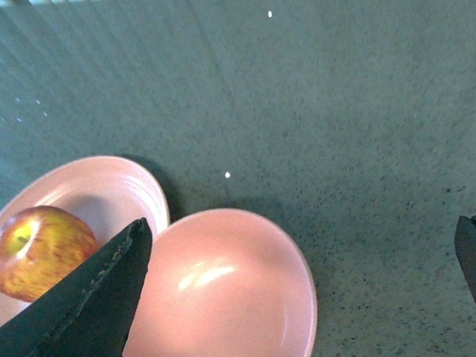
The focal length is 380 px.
Q1. My camera shows the apple; should I move up or down in this frame to point straight at it?
A1. That's a move down.

Q2. What tool-frame translation puts the tip on the bowl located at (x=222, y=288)? [cm]
A2. Shift 3.8 cm to the left, 16.9 cm down and 11.4 cm forward.

Q3. so is the apple left of the tool tip or what
A3. Yes.

